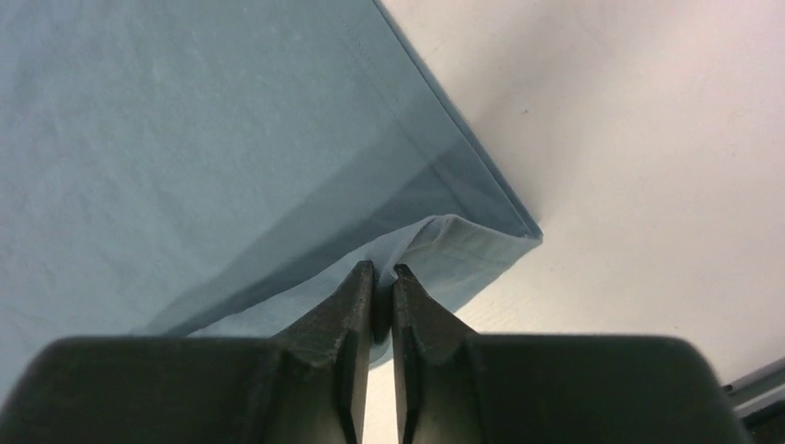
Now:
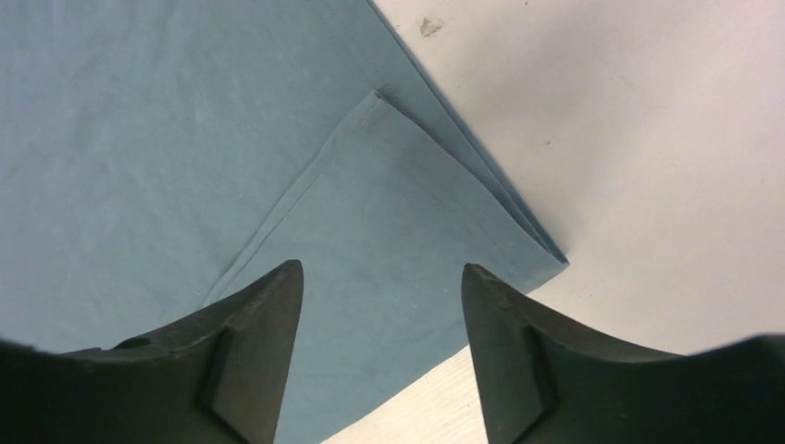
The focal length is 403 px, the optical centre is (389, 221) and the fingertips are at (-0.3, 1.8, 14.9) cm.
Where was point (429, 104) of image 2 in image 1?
[404, 66]
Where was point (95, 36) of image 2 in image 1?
out of view
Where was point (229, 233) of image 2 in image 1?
[192, 201]
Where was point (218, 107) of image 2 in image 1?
[176, 64]
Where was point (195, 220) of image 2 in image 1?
[155, 187]
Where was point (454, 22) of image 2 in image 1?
out of view
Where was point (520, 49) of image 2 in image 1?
[500, 10]
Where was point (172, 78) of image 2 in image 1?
[125, 30]
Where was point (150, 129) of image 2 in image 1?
[102, 86]
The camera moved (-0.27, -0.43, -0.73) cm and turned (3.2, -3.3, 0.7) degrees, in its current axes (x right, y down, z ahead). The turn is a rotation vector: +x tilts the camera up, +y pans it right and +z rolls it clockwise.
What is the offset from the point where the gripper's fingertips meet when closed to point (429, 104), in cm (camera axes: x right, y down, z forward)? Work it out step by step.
In image 1: (404, 66)
Lens distortion: small
With the camera's turn undone = (404, 66) rotated by (-3.2, 3.3, -0.7) degrees = (425, 91)
Shift in y = 91 - 104 = -13 px
Pixels from centre = 91 - 221 = -130 px
Depth = (focal length × move down - pixels from centre × move ahead) / shift = (403 × (-0.43) - (-130) × (-0.73)) / (-13) = (-173.29 - 94.9) / (-13) = -268.19 / (-13) = 20.6 cm
Right of the camera = (x - centre x) × depth / focal length = (429 - 389) × 20.6 / 403 = 2.0 cm
Down from the camera = (y - centre y) × depth / focal length = (104 - 221) × 20.6 / 403 = -6.0 cm
Offset = (right, down, depth) - fingertips = (2.0, -6.0, 20.6) - (-0.3, 1.8, 14.9) = (2.3, -7.8, 5.7) cm
Would closing now pinch that exact spot? no
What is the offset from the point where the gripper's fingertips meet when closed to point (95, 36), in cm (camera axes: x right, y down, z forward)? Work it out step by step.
In image 1: out of view, so can't triangulate
Estimated depth ≈ 21.1 cm
Right of the camera ≈ -15.6 cm
Down from the camera ≈ -9.8 cm
Offset = (right, down, depth) - fingertips = (-15.6, -9.8, 21.1) - (-0.3, 1.8, 14.9) = (-15.3, -11.6, 6.2) cm
Would closing now pinch that exact spot? no
